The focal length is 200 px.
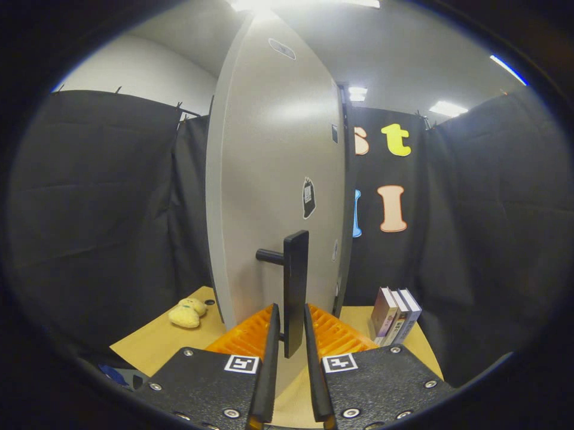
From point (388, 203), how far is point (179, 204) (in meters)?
1.259

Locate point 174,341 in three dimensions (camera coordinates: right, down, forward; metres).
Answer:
(-0.429, 0.533, 0.488)

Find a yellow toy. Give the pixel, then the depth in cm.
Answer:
(188, 313), 60.8 cm

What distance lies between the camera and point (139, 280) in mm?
855

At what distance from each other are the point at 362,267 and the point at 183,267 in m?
1.100

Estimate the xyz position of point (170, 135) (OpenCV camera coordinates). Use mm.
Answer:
(-837, -662, 1109)

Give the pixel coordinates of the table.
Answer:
[152,347]

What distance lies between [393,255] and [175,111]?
1895 mm

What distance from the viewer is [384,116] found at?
0.976 meters

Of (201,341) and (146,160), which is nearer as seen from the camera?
(201,341)

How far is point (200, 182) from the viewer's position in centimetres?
113.2

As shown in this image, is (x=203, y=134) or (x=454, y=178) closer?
(x=454, y=178)

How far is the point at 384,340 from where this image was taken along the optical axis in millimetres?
472

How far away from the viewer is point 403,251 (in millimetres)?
976

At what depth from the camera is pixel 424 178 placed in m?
0.934

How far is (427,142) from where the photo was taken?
3.001 ft

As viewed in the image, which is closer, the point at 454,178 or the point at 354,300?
the point at 454,178

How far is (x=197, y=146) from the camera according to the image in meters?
1.167

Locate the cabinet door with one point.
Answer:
[277,178]

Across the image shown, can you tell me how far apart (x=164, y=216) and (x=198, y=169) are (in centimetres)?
40.9
